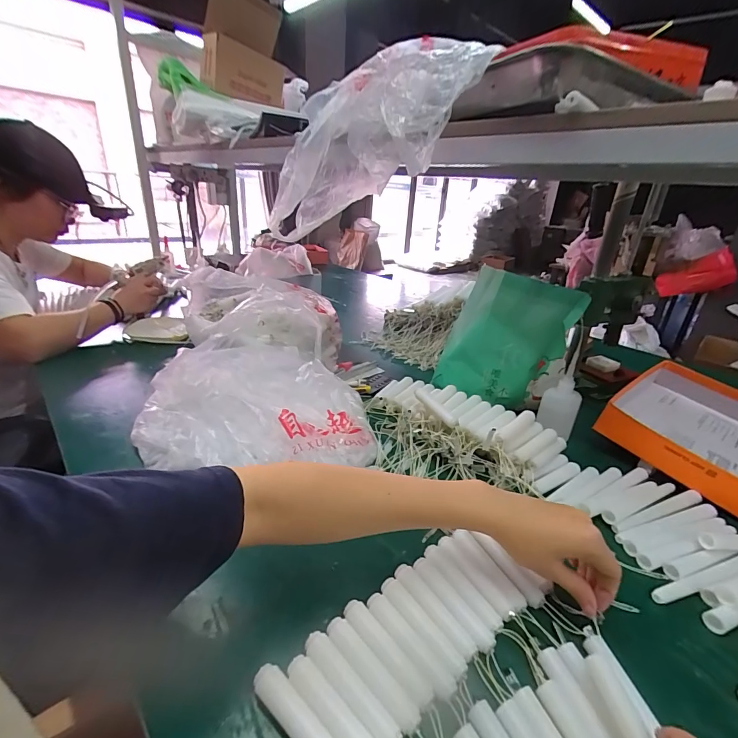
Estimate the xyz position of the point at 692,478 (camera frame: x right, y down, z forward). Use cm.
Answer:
(41.5, 14.1, 48.3)

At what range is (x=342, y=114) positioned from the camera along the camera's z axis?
1.886 ft

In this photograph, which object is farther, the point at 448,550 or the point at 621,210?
the point at 621,210

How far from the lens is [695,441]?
1.870 feet

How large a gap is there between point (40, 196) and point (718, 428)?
4.558 ft

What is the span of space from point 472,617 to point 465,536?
0.284 ft

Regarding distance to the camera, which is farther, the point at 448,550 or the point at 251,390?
the point at 251,390

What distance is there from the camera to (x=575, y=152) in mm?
365

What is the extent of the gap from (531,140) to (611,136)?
0.08m

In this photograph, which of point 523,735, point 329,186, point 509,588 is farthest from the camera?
point 329,186

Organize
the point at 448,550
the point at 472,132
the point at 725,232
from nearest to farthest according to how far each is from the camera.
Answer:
the point at 448,550, the point at 472,132, the point at 725,232

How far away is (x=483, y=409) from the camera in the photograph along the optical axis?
597mm

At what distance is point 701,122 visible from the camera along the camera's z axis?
279 mm

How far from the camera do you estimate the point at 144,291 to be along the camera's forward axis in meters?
0.96

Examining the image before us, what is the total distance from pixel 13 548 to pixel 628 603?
47.1 cm

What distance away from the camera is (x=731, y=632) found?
1.100ft

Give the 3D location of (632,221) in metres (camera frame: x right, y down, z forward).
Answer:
(0.456, -0.254, 0.652)

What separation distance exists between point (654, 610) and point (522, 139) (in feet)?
1.60

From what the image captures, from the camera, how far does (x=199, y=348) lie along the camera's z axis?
0.57 metres

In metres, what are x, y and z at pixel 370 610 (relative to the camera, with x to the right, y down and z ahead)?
(0.001, 0.210, 0.327)

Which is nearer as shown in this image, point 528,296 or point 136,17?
point 528,296

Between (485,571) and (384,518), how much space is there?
129mm

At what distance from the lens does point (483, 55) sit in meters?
0.38
